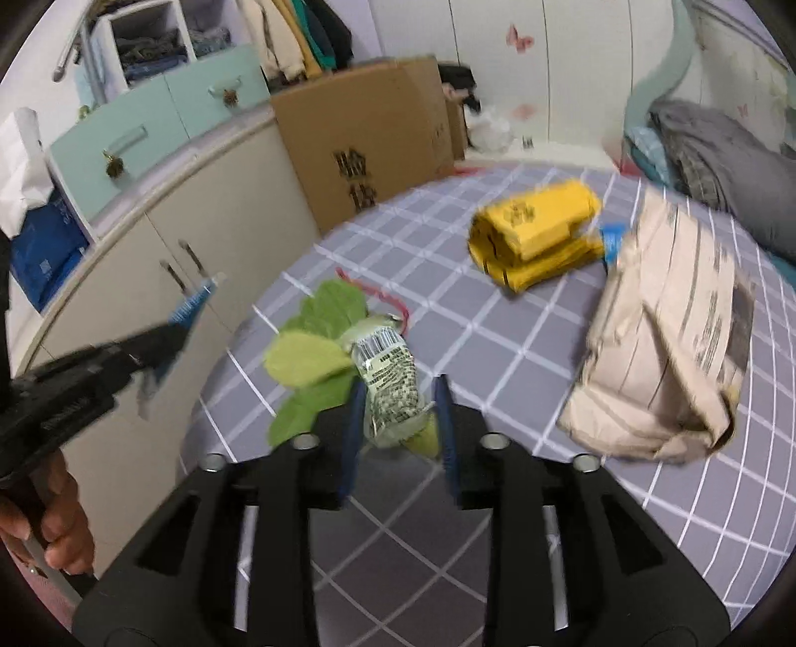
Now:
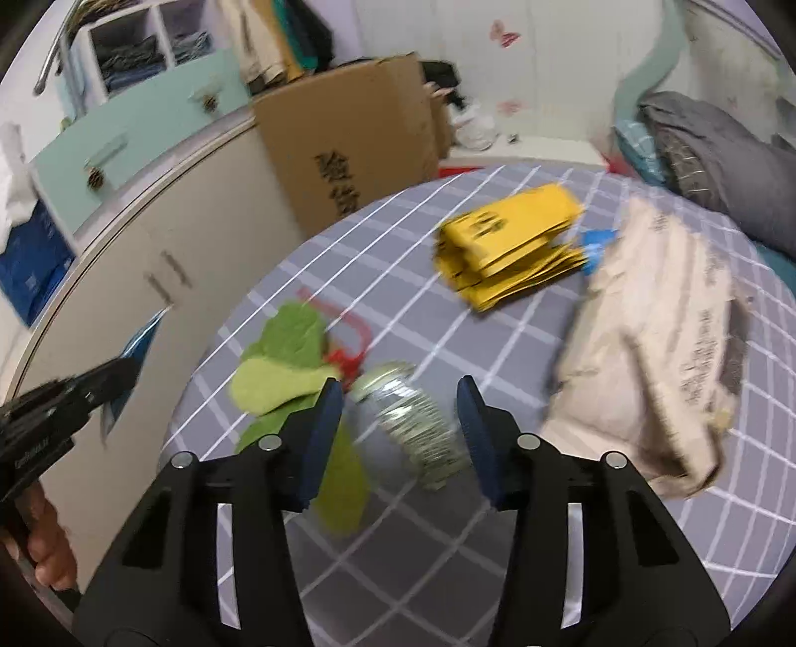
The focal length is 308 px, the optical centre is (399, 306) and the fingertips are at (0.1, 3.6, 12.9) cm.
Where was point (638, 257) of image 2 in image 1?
[652, 244]
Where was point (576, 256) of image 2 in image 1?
[596, 248]
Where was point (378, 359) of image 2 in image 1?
[418, 336]
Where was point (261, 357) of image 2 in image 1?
[302, 331]
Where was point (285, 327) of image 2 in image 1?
[326, 303]
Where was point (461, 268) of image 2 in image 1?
[492, 254]
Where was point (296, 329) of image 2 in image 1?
[336, 306]
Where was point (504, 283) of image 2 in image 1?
[535, 268]
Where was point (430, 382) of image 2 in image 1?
[469, 355]
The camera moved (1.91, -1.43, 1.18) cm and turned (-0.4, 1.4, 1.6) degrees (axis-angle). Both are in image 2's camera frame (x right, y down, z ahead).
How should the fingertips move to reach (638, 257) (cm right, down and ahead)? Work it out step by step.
Match in image 1: (652, 244)
Lens distortion: too large to triangulate
Depth ≈ 11.3 cm
Right of the camera ≈ 11.4 cm
Down from the camera ≈ -2.4 cm
Offset = (right, down, depth) - fingertips = (11.4, -2.4, 11.3) - (0.1, 3.6, 12.9) = (11.3, -6.0, -1.6) cm
Between the fingers? no
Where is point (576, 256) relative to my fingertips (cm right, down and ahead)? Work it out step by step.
Match in image 1: (596, 248)
Lens distortion: too large to triangulate
Depth ≈ 17.3 cm
Right of the camera ≈ 11.5 cm
Down from the camera ≈ -3.3 cm
Offset = (right, down, depth) - fingertips = (11.5, -3.3, 17.3) - (0.1, 3.6, 12.9) = (11.4, -6.9, 4.4) cm
Between the fingers? no
